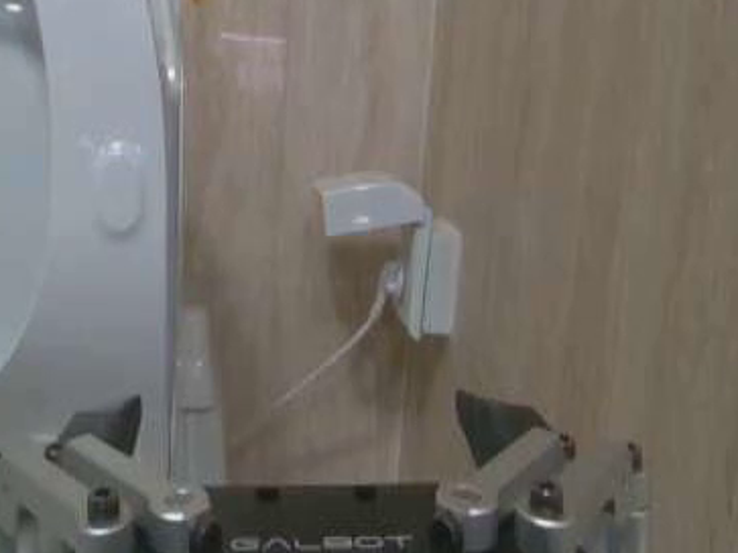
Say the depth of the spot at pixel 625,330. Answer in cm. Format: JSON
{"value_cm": 51}

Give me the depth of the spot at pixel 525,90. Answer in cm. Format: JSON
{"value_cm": 68}

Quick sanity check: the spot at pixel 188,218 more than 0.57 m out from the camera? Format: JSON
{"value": true}

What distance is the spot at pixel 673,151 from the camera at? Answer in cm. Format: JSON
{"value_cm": 47}

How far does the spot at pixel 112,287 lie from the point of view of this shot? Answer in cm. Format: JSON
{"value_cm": 41}

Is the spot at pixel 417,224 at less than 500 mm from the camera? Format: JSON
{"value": false}

